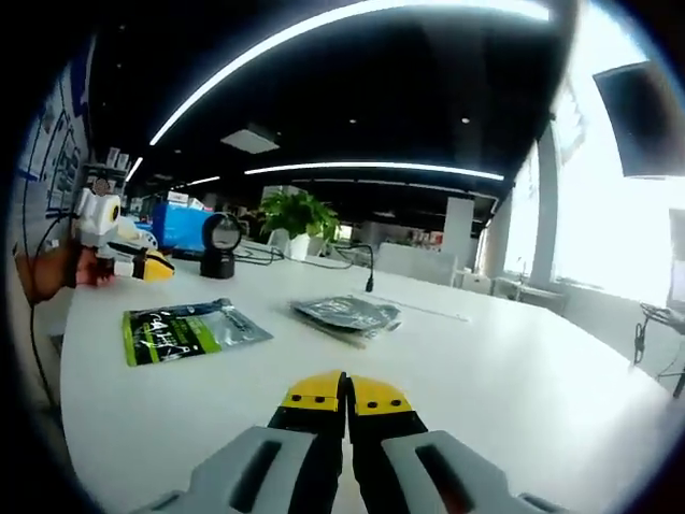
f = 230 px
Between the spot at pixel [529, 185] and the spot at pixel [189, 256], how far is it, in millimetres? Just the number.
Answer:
3749
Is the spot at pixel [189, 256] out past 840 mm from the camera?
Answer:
no
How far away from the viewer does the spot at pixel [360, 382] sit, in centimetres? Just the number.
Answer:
9.1
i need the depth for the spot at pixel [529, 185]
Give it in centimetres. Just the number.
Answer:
234.7
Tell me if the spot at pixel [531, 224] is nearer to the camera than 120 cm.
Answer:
no
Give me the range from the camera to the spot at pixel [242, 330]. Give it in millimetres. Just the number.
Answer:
222
